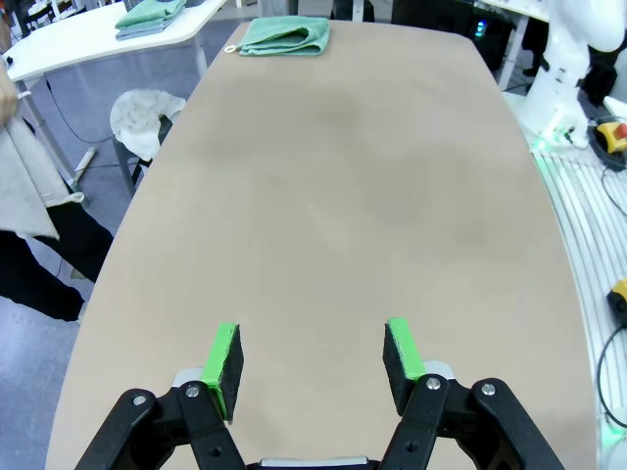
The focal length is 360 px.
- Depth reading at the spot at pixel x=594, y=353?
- about 443 millimetres
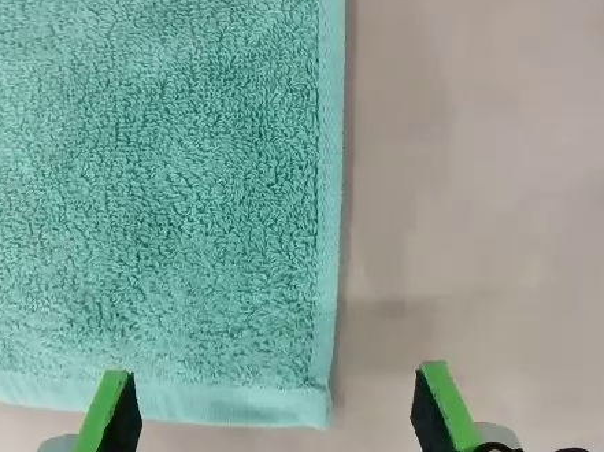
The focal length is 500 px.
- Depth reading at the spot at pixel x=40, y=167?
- about 148 millimetres
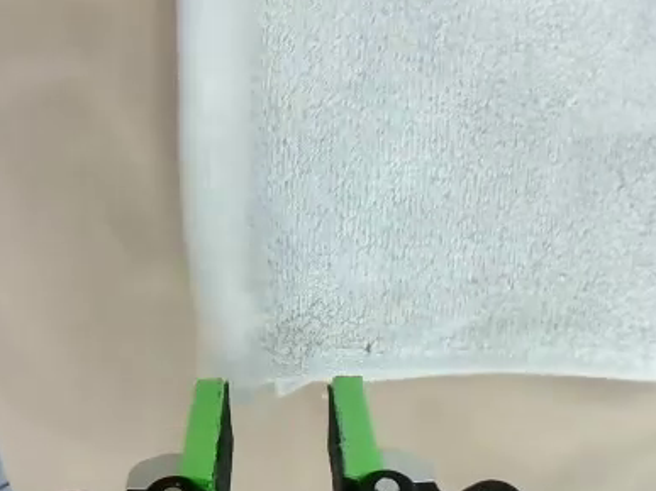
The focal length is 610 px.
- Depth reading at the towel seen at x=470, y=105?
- about 168 millimetres
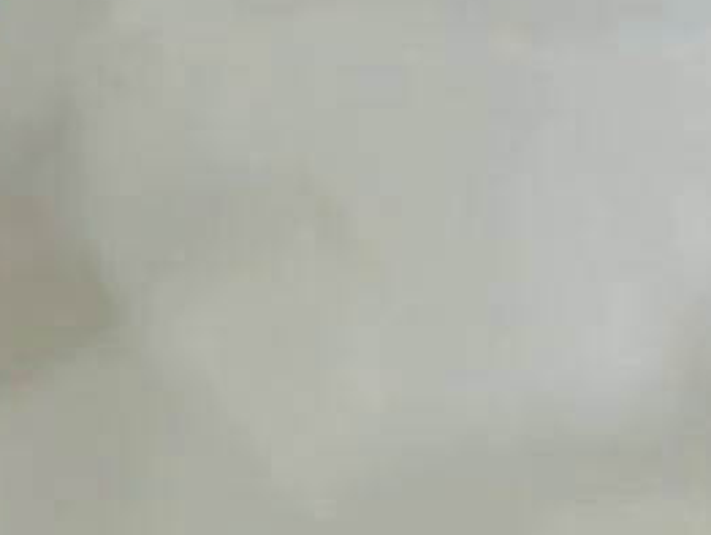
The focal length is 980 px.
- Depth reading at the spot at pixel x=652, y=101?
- about 591 millimetres
